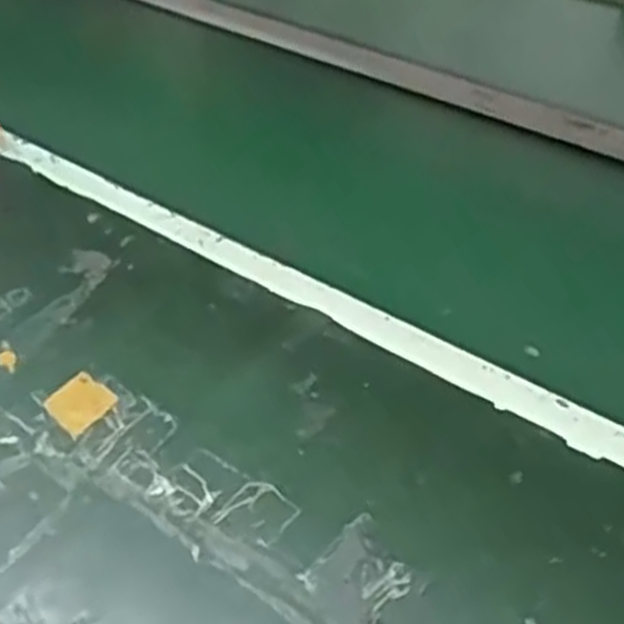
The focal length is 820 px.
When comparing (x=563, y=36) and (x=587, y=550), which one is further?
(x=563, y=36)

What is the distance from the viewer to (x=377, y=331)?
2.130 feet

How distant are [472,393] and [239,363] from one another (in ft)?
0.585

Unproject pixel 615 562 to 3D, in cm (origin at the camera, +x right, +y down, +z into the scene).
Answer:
(18.7, 15.4, 49.3)

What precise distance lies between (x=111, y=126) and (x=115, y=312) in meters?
0.384

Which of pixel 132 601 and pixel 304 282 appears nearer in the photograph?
pixel 132 601

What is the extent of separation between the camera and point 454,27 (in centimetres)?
120.3

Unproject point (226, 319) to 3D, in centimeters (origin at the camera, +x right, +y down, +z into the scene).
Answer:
(-6.8, 0.6, 66.1)

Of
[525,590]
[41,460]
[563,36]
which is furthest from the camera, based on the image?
[563,36]

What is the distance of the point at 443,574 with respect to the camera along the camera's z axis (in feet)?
1.644

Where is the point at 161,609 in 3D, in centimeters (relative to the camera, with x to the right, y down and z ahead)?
(-9.1, 18.1, 50.0)

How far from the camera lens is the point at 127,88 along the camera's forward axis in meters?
1.039

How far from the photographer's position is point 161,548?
0.526 meters

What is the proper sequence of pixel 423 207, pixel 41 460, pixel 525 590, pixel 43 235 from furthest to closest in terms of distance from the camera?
1. pixel 423 207
2. pixel 43 235
3. pixel 41 460
4. pixel 525 590

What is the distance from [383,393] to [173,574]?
0.639 feet

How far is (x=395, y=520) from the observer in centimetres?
52.8

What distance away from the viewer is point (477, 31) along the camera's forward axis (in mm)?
1189

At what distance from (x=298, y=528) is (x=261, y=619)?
0.064 m

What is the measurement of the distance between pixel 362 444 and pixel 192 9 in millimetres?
758

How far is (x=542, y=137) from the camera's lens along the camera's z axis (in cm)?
87.7

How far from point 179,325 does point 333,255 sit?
21.3 centimetres

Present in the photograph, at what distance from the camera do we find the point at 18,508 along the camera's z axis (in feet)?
1.815

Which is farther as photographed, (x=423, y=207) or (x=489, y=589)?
(x=423, y=207)
